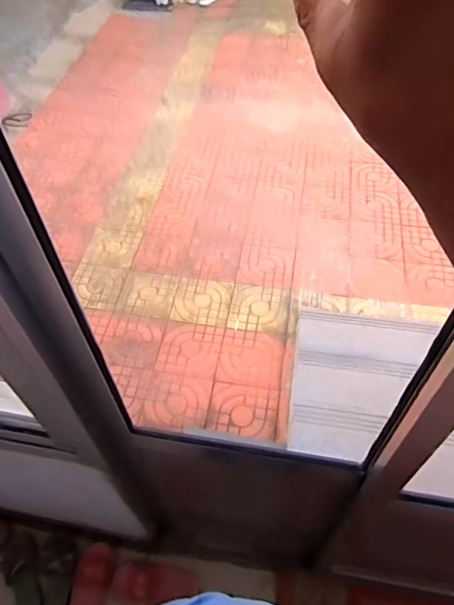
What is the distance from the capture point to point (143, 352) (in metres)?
2.377

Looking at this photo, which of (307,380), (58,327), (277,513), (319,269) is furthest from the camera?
(319,269)

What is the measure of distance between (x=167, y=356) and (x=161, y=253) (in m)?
0.759

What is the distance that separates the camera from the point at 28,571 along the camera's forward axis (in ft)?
4.885

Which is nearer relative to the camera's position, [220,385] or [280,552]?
[280,552]

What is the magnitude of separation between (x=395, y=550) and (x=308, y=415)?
77.1cm

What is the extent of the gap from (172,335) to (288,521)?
1185 millimetres

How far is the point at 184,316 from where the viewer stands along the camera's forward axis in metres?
2.612

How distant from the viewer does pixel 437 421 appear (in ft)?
1.845

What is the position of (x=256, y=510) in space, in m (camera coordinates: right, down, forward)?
(0.091, 0.653, 1.506)

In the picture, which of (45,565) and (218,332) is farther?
(218,332)

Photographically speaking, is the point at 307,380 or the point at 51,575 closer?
the point at 51,575

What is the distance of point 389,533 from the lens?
131.7 centimetres

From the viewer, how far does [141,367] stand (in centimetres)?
234.0

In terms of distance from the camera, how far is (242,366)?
8.221 ft

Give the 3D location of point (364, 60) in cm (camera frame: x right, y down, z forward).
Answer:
(5.9, -10.5, 20.4)

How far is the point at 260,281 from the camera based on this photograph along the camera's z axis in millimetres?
2868

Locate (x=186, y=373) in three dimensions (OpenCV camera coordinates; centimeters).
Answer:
(-19.0, 33.5, 226.2)

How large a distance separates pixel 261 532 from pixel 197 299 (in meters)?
1.521

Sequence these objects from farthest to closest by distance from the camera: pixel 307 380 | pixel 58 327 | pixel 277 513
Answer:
pixel 307 380 > pixel 277 513 > pixel 58 327

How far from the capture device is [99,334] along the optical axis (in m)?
2.509

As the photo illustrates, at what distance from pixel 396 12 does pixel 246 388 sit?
90.03 inches

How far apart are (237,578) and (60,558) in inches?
22.69
